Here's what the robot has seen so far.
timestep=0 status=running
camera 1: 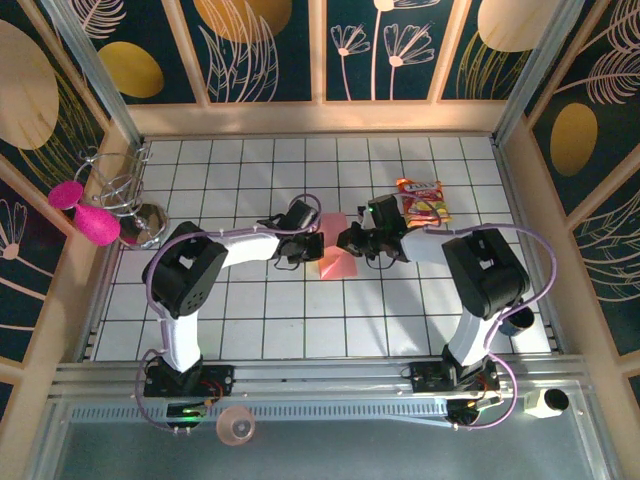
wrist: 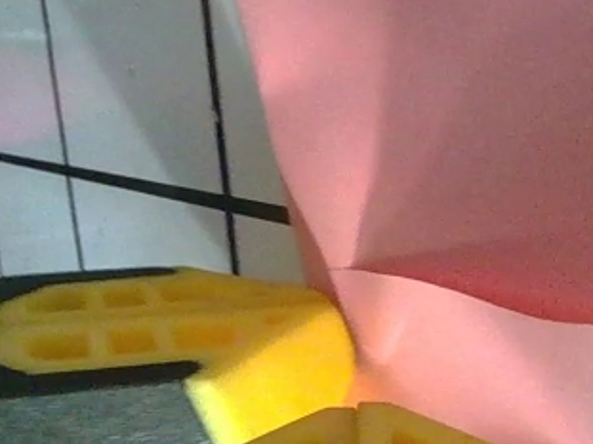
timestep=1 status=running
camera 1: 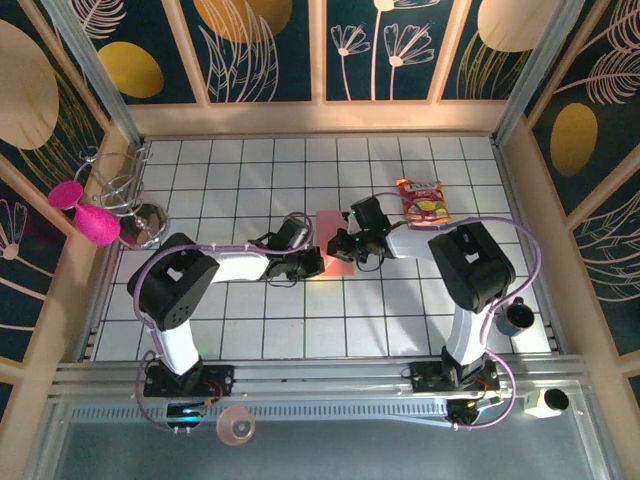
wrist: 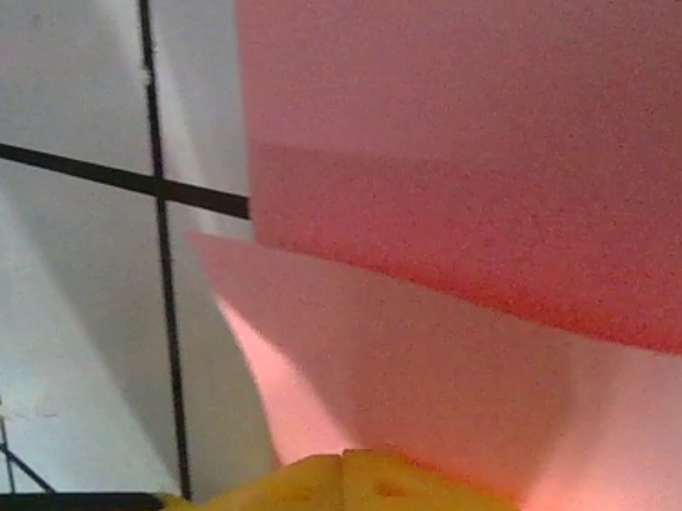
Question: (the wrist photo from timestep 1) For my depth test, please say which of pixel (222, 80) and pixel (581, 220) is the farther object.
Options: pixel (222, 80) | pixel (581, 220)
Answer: pixel (222, 80)

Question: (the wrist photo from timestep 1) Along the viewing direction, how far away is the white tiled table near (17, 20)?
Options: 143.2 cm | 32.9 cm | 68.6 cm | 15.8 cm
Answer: 15.8 cm

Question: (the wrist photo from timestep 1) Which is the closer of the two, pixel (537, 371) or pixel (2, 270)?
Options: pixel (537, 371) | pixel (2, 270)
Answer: pixel (537, 371)

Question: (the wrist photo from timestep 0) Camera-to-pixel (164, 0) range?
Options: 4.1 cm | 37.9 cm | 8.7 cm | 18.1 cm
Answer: 18.1 cm

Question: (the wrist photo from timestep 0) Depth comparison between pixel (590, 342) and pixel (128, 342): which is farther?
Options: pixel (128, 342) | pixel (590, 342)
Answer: pixel (128, 342)

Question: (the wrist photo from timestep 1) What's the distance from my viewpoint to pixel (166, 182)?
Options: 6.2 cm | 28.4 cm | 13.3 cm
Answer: 13.3 cm

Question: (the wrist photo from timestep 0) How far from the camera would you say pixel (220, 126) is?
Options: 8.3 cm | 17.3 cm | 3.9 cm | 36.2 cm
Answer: 17.3 cm

